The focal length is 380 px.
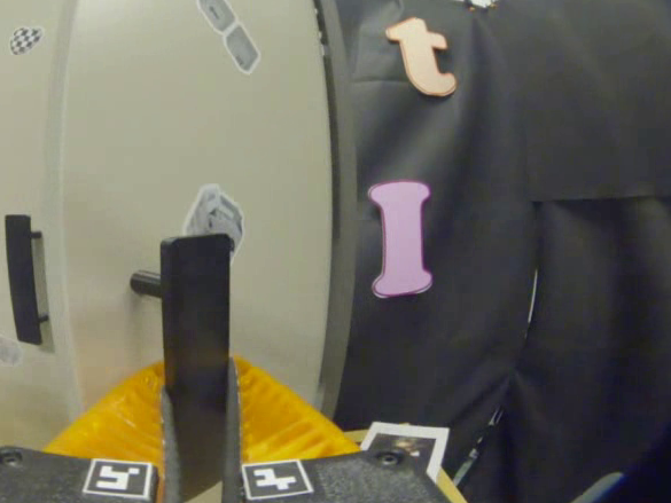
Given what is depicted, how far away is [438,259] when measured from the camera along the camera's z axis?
0.95 m

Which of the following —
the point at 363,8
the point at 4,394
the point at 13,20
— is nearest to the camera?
the point at 13,20

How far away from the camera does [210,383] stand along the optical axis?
0.379 ft

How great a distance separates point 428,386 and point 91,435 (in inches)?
42.03

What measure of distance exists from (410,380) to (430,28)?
111.4cm

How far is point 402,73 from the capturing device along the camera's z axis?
871 mm

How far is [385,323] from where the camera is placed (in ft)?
3.11

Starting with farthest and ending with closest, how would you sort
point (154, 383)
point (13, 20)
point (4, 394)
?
1. point (4, 394)
2. point (13, 20)
3. point (154, 383)

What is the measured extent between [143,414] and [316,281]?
0.21 metres

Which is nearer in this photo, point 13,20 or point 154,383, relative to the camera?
point 154,383

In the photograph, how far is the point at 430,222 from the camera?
93.0 centimetres

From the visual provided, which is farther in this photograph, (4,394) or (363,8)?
(363,8)

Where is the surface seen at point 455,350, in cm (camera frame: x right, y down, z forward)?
(36.8, 31.5, 99.8)

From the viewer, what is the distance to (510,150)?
0.95 m

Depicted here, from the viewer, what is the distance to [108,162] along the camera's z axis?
0.12 metres

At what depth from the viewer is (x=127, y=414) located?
8.6cm

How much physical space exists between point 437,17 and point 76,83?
1.13 metres

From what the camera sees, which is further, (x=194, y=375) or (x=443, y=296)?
(x=443, y=296)

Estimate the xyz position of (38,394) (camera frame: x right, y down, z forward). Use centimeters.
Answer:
(-31.4, 20.4, 29.0)

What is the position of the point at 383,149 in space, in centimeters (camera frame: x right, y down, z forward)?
(13.2, -27.8, 88.7)

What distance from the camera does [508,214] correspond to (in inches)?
38.33

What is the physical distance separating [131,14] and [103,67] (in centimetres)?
3.9

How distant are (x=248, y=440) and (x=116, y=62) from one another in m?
0.17
